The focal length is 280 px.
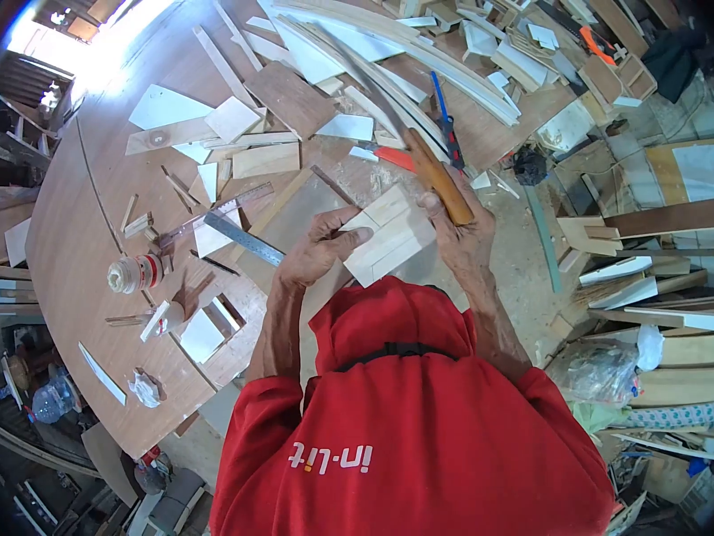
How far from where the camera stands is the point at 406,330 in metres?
0.401

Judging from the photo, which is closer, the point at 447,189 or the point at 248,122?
the point at 447,189

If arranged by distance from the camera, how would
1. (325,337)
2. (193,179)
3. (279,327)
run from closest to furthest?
(279,327), (325,337), (193,179)

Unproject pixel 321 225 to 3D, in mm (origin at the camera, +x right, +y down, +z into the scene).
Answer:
(-44, -53, 338)

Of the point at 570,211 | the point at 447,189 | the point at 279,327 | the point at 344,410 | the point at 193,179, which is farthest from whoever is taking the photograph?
the point at 570,211

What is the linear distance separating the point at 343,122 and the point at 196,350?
57.7cm

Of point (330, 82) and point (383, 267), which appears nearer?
point (383, 267)

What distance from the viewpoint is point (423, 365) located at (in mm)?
312

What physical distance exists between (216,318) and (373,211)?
1.358ft

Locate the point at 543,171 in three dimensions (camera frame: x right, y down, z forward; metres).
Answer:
(0.973, -0.515, 1.136)

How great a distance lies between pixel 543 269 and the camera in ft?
4.264

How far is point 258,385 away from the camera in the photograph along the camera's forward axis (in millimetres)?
327

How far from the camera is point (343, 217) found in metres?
0.345

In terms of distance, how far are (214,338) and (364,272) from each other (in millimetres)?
360

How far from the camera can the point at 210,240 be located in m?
0.512

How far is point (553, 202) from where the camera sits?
4.025 ft

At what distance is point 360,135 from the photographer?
49.0 cm

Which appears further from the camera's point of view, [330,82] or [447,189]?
[330,82]

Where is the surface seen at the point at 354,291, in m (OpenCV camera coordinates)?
(-0.004, 0.051, 0.597)

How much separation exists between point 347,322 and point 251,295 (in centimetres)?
21.8

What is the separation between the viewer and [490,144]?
48.6 cm

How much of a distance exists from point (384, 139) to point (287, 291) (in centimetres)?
34.7

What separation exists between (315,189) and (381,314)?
258 mm
